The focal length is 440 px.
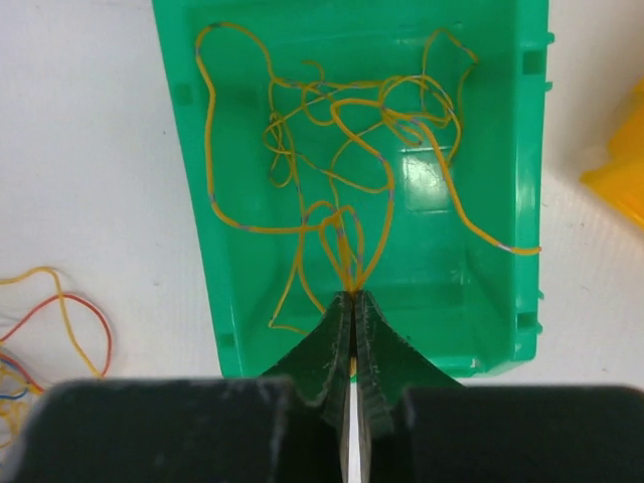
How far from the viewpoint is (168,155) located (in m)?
0.227

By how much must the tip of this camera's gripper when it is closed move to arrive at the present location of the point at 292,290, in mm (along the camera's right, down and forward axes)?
(-26, 9, 89)

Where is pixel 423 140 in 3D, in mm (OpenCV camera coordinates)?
(50, -51, 211)

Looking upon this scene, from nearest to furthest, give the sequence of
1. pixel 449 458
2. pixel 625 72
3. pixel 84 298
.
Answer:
pixel 449 458 < pixel 625 72 < pixel 84 298

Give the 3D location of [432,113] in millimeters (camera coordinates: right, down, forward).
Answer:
(53, -63, 207)

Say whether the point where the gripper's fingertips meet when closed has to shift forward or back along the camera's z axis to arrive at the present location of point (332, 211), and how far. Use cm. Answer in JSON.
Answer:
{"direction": "forward", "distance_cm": 7.5}

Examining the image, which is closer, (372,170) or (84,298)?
(372,170)

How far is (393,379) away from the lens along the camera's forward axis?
0.073 meters

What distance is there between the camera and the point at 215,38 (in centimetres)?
15.0

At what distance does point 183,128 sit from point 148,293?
0.137 m

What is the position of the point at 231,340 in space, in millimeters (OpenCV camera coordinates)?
(-34, 37, 166)

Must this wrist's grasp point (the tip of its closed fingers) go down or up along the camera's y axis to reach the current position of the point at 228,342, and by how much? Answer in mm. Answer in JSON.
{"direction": "down", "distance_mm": 21}

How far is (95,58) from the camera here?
217 millimetres

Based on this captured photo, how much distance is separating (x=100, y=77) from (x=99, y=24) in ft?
0.079

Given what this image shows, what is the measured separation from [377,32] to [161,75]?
107 millimetres

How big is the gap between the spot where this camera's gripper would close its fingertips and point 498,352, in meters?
0.072

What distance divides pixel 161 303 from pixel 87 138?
0.313 ft

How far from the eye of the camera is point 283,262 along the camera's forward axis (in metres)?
0.232

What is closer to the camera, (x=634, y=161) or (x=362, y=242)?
(x=634, y=161)

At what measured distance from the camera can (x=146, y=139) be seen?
0.738ft

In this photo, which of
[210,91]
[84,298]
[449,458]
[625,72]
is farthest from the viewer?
[84,298]

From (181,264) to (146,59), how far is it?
0.105 meters

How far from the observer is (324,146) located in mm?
216

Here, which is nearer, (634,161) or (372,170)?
(634,161)

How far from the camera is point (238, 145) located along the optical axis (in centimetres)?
17.6

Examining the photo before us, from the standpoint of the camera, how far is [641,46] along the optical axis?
0.193 metres

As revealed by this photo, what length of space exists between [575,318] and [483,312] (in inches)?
3.28
